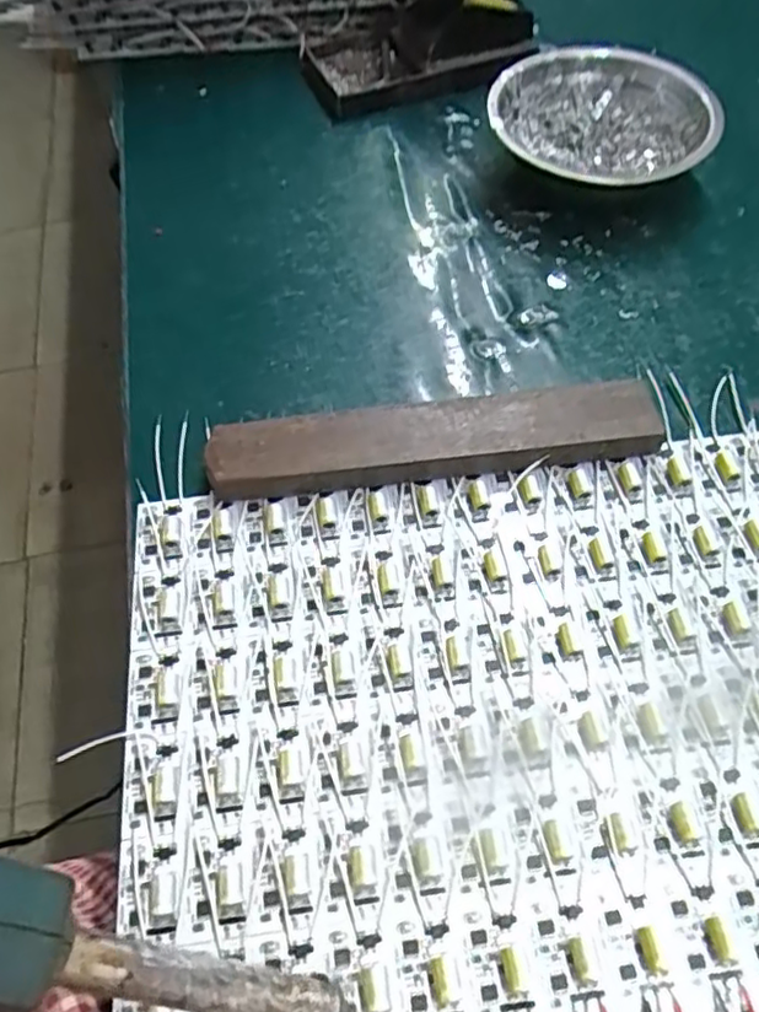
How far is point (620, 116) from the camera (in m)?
0.400
